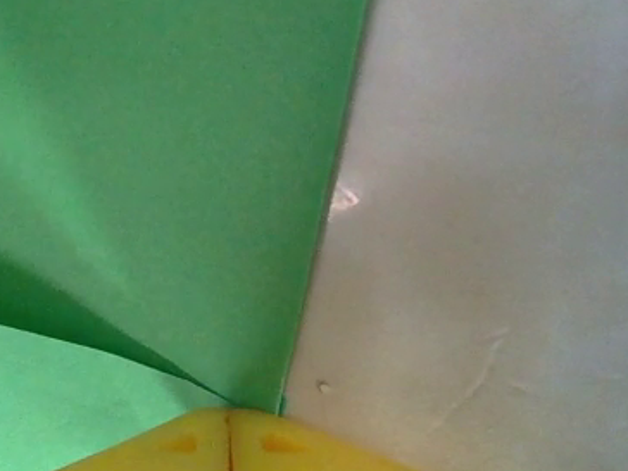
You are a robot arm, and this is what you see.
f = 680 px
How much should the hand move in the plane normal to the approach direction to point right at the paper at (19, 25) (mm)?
left by 28 mm and up by 53 mm
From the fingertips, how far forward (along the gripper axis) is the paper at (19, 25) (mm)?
approx. 22 mm
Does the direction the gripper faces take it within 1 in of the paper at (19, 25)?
no
